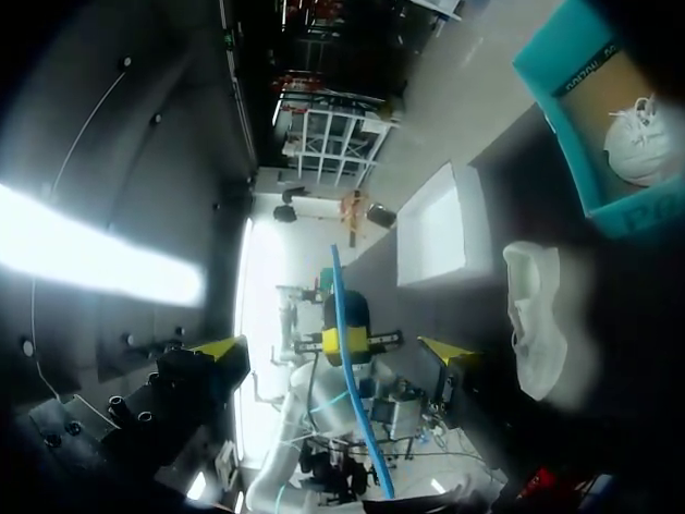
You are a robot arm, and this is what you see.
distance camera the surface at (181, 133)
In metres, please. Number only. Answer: 2.36
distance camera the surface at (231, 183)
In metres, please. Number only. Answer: 4.72
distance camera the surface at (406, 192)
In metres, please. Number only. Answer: 2.85
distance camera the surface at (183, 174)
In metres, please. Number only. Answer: 2.82
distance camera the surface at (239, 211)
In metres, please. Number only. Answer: 4.80
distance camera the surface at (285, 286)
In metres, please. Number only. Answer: 1.77
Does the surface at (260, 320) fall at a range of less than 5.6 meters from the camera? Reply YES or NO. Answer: YES
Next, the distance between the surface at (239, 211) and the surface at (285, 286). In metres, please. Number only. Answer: 3.79
